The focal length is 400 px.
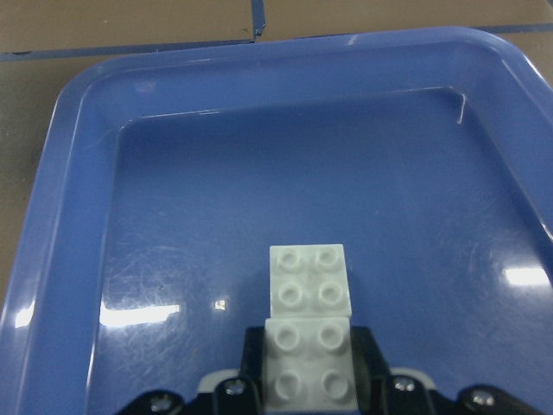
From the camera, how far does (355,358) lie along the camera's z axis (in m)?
0.131

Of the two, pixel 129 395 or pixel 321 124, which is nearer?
pixel 129 395

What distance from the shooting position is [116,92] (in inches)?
9.16

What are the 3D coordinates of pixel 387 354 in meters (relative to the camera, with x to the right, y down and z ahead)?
(0.044, 0.062, 0.164)

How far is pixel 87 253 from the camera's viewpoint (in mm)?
189

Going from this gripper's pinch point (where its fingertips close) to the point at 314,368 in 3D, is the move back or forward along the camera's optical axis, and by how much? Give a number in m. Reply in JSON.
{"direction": "back", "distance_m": 0.023}

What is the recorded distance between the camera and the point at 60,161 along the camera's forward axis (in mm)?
194

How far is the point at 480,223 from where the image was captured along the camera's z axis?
0.655 feet

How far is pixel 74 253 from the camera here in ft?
0.596

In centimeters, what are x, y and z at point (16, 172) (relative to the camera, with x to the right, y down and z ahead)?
(-15.0, -1.8, 22.6)

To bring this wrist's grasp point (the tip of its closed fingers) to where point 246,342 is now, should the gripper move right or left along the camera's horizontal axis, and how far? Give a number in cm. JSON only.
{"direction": "left", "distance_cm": 2.3}

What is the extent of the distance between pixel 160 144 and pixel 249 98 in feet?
0.200

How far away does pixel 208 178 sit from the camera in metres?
0.220

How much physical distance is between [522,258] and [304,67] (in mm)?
155

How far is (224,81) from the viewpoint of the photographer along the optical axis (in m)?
0.239

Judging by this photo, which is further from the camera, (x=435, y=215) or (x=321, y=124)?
(x=321, y=124)

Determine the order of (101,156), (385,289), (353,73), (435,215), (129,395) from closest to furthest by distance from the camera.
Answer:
1. (129,395)
2. (385,289)
3. (435,215)
4. (101,156)
5. (353,73)

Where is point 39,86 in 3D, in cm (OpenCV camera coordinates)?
(-16.5, -8.1, 27.0)

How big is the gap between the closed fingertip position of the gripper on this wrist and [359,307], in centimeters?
3.3

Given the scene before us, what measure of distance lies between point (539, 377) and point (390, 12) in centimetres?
27.2

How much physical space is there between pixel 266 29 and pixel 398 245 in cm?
20.1

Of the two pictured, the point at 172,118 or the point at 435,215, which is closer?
the point at 435,215

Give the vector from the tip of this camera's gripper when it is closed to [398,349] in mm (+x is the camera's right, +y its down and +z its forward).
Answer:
(38, 0, 6)

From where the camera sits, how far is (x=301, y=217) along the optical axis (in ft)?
0.670

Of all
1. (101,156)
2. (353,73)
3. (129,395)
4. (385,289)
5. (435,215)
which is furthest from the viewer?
(353,73)

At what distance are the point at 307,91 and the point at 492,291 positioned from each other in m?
0.152

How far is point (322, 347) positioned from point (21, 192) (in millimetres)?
184
